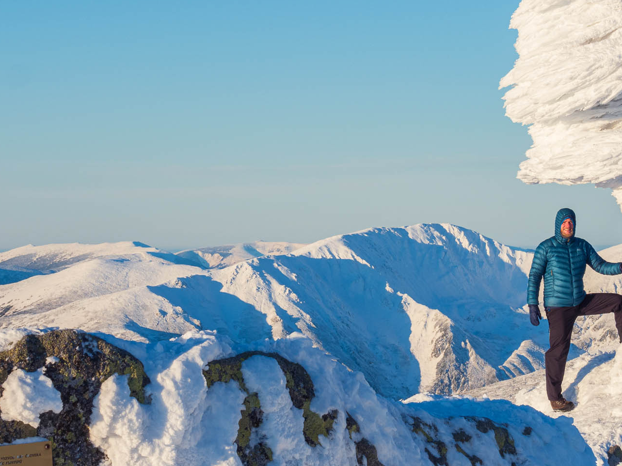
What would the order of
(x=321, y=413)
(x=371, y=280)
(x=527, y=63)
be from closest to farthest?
(x=321, y=413), (x=527, y=63), (x=371, y=280)

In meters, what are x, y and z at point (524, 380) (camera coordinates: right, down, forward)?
(4.47, 3.08, 13.09)

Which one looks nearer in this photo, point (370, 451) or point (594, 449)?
point (370, 451)

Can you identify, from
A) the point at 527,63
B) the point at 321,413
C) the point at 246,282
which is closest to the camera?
the point at 321,413

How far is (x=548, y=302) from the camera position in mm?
8622

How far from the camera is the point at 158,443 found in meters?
3.62

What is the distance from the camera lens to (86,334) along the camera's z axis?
3882mm

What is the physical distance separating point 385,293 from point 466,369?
1623 cm

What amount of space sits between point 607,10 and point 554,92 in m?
1.35

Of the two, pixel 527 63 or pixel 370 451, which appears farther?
pixel 527 63

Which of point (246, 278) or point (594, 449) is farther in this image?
point (246, 278)

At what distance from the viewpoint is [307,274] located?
58961 mm

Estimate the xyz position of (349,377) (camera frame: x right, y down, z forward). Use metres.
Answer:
(0.29, 1.08, 4.74)

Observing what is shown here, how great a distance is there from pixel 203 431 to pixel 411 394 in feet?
152

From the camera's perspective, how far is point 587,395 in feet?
31.8

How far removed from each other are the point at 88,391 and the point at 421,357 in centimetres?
5207

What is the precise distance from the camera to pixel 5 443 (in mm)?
3473

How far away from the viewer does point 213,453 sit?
12.3ft

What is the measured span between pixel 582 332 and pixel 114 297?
148 feet

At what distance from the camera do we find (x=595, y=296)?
347 inches

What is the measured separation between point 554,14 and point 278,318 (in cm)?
3670

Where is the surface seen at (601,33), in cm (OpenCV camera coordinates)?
(420, -288, 921)

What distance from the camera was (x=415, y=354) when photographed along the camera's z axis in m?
54.7
